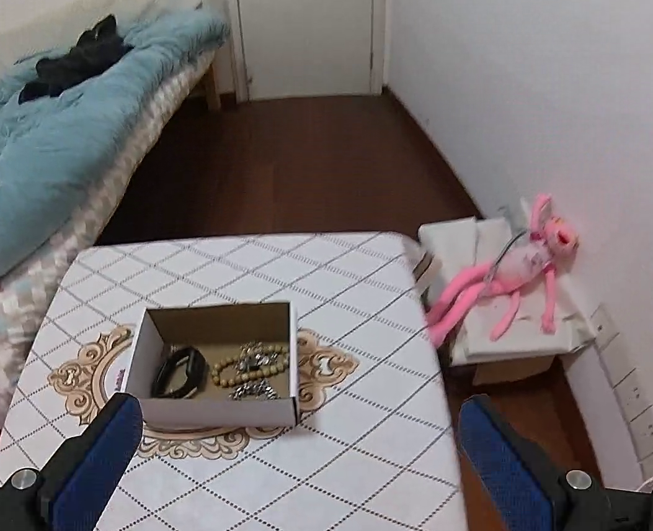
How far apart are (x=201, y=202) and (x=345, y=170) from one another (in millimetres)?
624

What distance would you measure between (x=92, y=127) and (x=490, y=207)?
1.18 metres

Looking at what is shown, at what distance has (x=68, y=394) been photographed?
1.273 ft

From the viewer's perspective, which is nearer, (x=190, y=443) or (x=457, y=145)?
(x=190, y=443)

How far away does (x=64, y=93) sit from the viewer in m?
1.07

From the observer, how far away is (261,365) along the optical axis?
433 mm

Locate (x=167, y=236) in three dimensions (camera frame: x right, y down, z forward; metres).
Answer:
(-0.576, -0.111, 1.304)

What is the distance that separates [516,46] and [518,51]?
0.063 ft

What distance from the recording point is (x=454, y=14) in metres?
1.17

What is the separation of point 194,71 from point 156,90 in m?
0.38

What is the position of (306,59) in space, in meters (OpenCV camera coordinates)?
(-0.102, -1.258, 2.094)

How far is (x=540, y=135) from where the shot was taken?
0.85 meters

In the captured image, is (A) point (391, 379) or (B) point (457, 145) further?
(B) point (457, 145)

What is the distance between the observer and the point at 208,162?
5.543 ft

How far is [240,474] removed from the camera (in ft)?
1.12

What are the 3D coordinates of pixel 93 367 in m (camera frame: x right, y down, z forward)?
(-0.302, 0.131, 0.420)

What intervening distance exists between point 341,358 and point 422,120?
162.0 cm

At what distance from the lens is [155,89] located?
1124 mm

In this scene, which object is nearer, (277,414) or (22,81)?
(277,414)

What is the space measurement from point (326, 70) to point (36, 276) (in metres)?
2.10

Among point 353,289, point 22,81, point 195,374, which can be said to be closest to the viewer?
point 195,374

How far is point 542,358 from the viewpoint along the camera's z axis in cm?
77.9

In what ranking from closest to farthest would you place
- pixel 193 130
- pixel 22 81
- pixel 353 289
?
pixel 353 289 → pixel 22 81 → pixel 193 130
